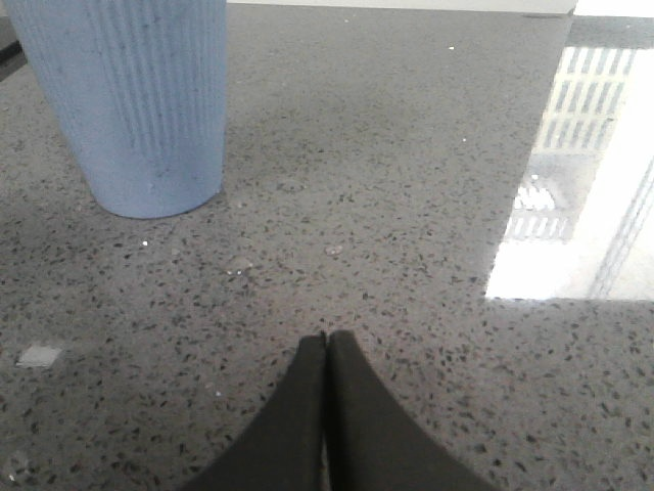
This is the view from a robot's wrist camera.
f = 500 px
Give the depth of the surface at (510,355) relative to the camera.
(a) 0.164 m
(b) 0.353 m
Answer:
(a) 0.164 m
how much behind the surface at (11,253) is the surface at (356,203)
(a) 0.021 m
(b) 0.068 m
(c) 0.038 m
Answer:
(c) 0.038 m
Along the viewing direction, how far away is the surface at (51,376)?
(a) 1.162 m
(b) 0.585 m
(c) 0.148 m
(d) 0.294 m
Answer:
(c) 0.148 m
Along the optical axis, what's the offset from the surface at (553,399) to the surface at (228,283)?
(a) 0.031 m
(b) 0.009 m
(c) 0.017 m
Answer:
(a) 0.031 m
